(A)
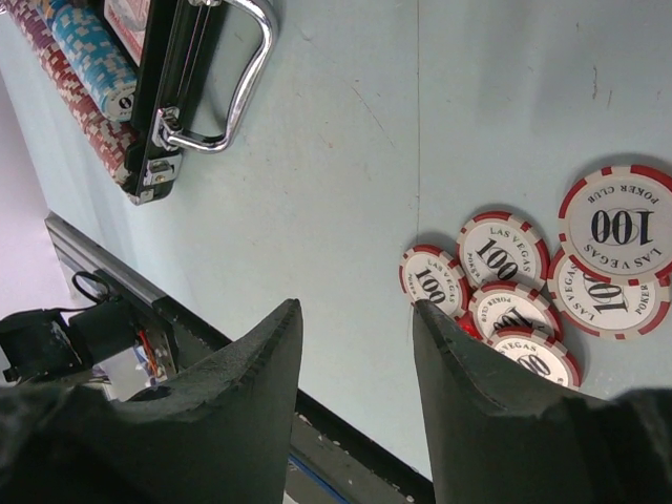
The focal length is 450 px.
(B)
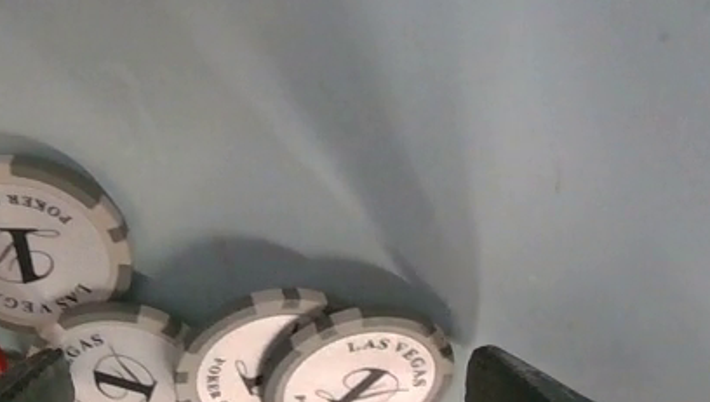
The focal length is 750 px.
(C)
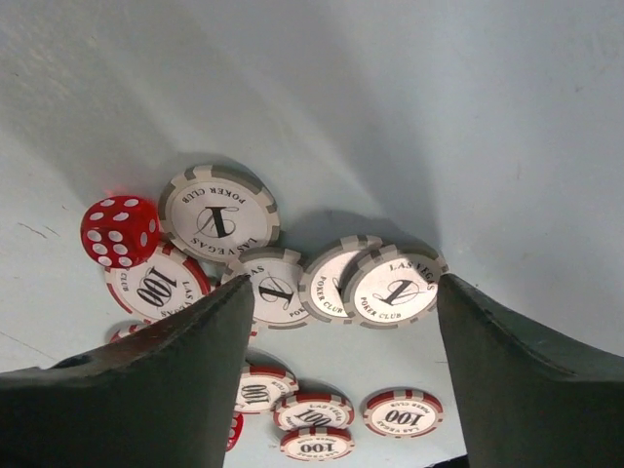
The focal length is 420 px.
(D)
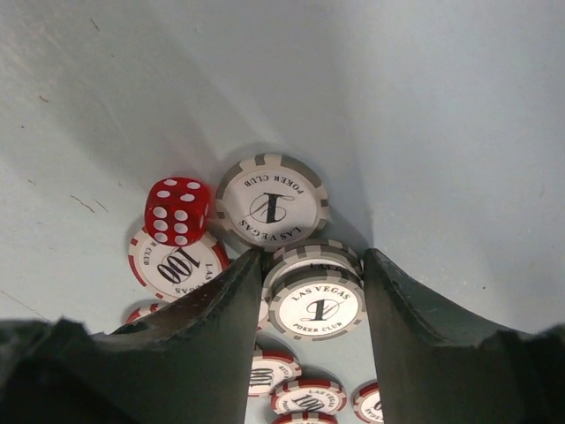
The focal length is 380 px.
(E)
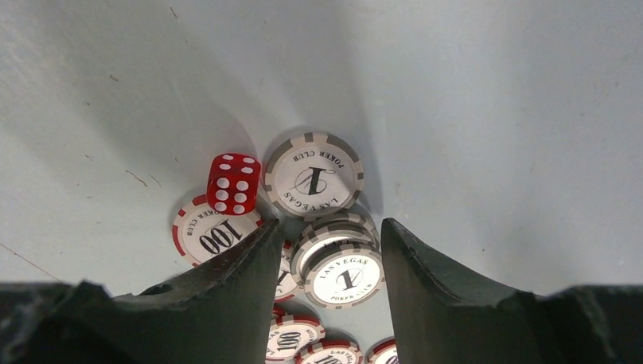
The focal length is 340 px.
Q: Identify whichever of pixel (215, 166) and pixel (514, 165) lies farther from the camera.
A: pixel (514, 165)
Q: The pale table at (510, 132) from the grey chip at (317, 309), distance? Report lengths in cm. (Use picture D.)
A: 9.2 cm
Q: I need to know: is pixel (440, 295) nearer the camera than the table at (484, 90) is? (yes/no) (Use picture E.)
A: yes
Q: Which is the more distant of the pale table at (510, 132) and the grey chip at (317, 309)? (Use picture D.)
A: the grey chip
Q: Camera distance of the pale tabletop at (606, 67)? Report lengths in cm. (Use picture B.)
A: 12.5 cm
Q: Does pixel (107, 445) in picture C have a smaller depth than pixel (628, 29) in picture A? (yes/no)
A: yes
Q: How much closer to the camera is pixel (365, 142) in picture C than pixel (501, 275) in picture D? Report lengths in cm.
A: 2.5 cm
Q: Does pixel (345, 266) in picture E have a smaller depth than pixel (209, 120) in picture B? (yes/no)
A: no
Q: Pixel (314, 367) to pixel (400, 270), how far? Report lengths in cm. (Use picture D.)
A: 9.6 cm
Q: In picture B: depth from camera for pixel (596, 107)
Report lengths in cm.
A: 12.8 cm
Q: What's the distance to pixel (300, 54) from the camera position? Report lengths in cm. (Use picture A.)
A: 22.2 cm
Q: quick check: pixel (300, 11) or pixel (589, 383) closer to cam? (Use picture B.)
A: pixel (300, 11)
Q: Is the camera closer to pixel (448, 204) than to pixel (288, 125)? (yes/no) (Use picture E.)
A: no
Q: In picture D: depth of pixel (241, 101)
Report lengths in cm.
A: 11.8 cm
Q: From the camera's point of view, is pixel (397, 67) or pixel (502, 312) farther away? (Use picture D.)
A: pixel (502, 312)
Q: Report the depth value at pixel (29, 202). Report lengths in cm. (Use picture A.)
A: 72.3 cm
